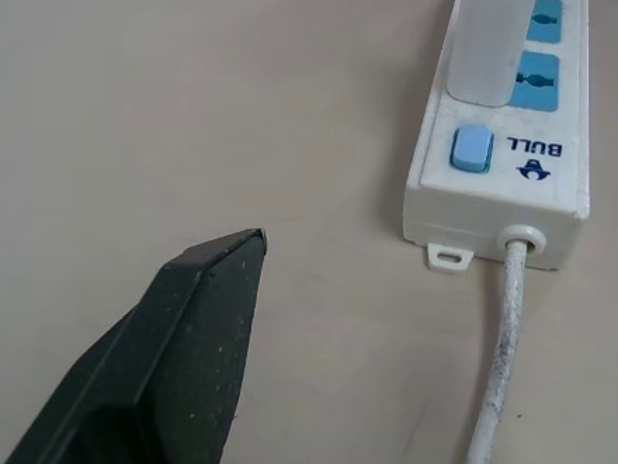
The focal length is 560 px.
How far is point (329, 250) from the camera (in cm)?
19.4
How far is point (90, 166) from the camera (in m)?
0.21
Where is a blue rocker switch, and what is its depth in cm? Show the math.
Position in the image: (471, 149)
Endpoints: (452, 149), (490, 149)
Apparent span = 490 - 452 = 38 px
Physical span ≈ 1.2 cm
Distance from the camera = focal length × physical span / apparent span = 560 × 1.2 / 38 = 17.7 cm
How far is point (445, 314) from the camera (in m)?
0.18
